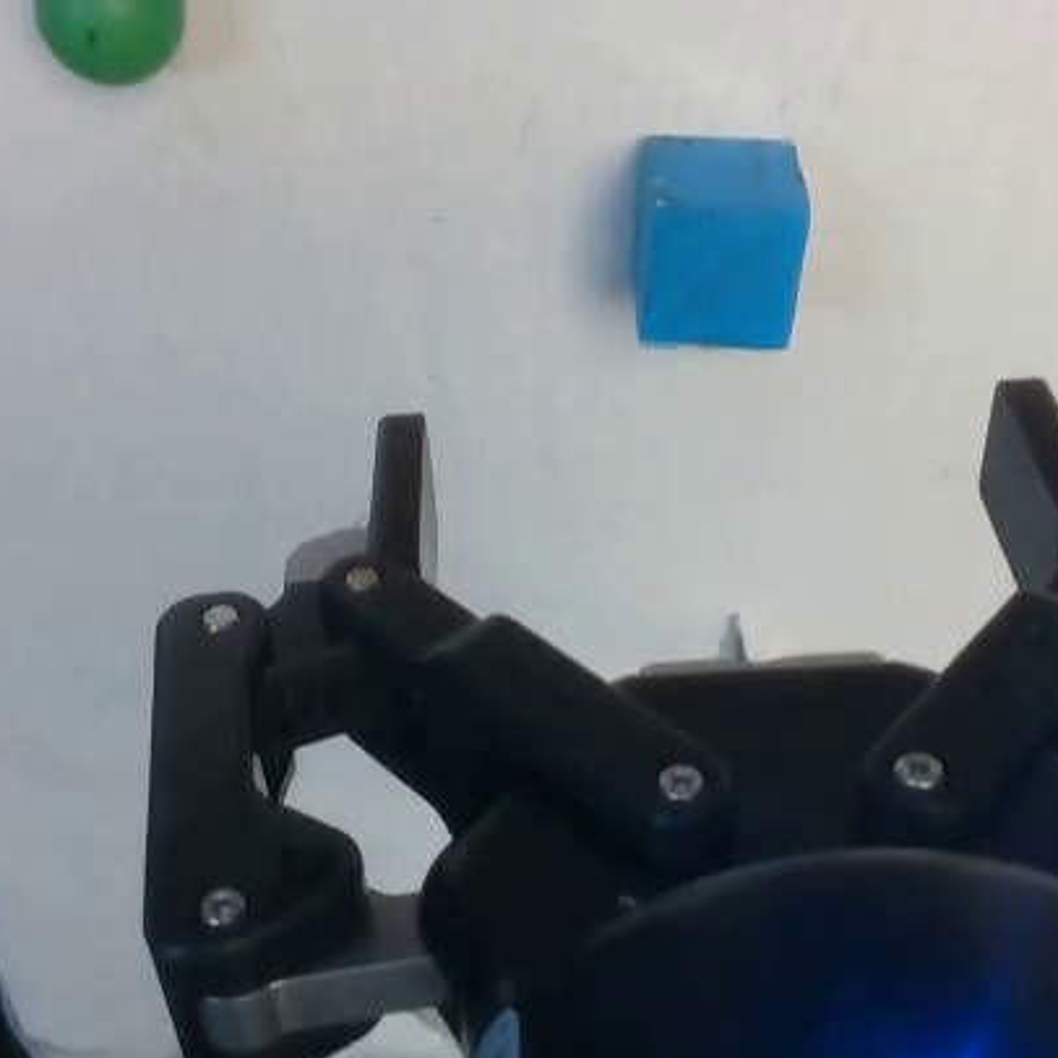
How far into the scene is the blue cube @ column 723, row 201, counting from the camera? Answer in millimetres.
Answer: 479 mm
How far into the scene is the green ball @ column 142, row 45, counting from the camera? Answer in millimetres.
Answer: 462 mm
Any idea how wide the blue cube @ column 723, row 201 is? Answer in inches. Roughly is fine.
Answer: 2 in
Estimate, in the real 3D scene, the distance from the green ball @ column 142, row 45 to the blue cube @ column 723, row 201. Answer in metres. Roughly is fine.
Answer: 0.18 m
